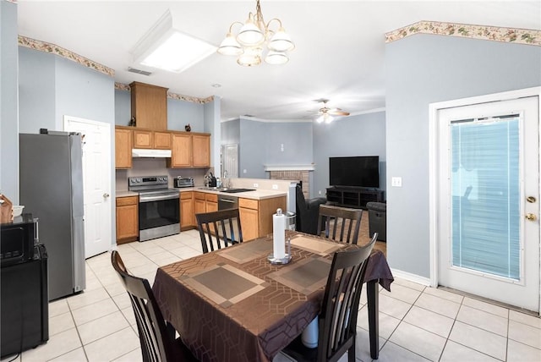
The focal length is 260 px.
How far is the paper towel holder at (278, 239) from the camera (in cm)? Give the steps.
Endpoints: (280, 208), (274, 264)
Physical size ≈ 33.8 cm
Size in pixels = √((280 − 274)² + (264 − 208)²) = 56 px
Distance = focal length × physical size / size in pixels = 260 × 33.8 / 56 = 156.9 cm
